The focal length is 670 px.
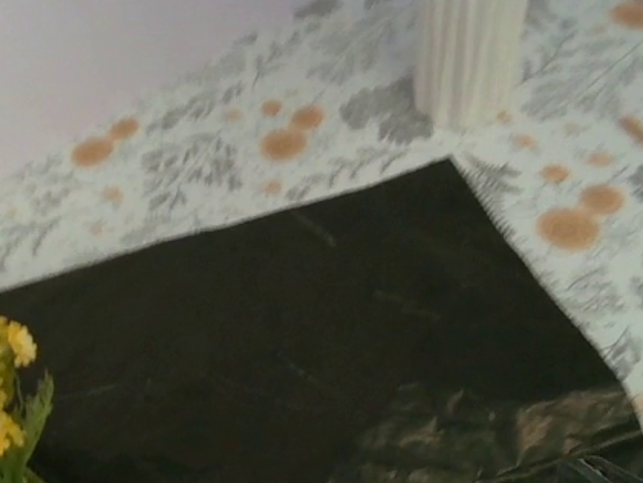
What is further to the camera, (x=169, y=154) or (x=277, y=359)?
(x=169, y=154)

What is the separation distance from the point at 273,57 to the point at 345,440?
41.6 centimetres

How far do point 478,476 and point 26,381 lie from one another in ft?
0.992

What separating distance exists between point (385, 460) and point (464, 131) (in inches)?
11.91

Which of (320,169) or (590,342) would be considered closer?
(590,342)

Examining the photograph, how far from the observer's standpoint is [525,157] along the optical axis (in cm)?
55.9

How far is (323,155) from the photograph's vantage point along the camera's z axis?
577 mm

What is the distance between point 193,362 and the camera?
17.58 inches

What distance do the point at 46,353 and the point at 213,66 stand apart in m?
0.353

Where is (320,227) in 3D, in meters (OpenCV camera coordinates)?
(-0.003, -0.011, 0.520)

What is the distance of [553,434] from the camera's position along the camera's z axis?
15.57 inches

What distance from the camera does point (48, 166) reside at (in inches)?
23.34

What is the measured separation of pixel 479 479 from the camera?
1.263 feet

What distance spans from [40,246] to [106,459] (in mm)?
207

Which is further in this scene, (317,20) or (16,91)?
(317,20)

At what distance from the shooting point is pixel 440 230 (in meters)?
0.507

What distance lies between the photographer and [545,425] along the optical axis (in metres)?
0.398

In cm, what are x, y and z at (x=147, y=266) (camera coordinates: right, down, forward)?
(-13.7, 1.9, 50.6)

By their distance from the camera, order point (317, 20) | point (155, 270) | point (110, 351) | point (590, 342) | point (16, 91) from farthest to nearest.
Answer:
point (317, 20) → point (16, 91) → point (155, 270) → point (110, 351) → point (590, 342)

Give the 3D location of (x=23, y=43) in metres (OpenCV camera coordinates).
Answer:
(-0.254, -0.169, 0.538)

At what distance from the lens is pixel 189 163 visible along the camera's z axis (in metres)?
0.581

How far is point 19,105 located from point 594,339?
0.493 meters

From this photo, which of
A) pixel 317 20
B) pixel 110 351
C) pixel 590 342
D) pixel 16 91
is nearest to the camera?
pixel 590 342
